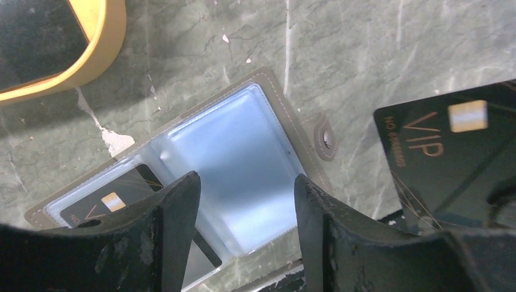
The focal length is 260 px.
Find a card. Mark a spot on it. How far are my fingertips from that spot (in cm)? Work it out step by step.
Where the fingertips would meet: at (246, 178), depth ~ 14.9 cm
Card: at (137, 184), depth ~ 14.8 cm
Forward = object depth - fingertip depth = 14.8 - 14.9 = -0.1 cm
Right of the fingertips ~ -6.2 cm
Down from the fingertips ~ 0.3 cm
Straight-line distance = sqrt(forward**2 + right**2 + down**2) = sqrt((-0.1)**2 + (-6.2)**2 + 0.3**2) = 6.2 cm
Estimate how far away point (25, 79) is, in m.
0.126
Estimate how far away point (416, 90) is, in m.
0.184
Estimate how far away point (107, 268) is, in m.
0.057
